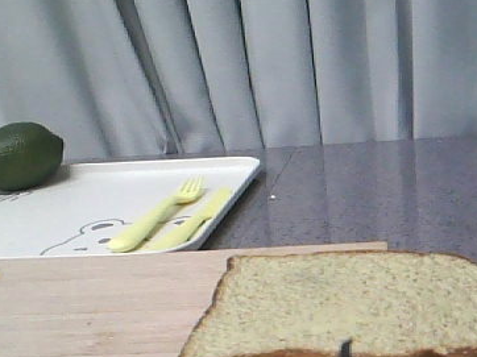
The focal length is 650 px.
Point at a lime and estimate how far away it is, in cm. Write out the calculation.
Location: (21, 153)
Endpoints: (18, 123), (18, 189)
Apparent size = 189 - 123 = 66 px
Actual size ~ 6.7 cm
Depth = focal length * actual size / apparent size = 650 * 6.7 / 66 = 66.0 cm
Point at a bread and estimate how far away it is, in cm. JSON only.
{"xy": [424, 316], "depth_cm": 28.6}
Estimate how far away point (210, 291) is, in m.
0.374
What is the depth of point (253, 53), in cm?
74.8
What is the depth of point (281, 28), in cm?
73.0
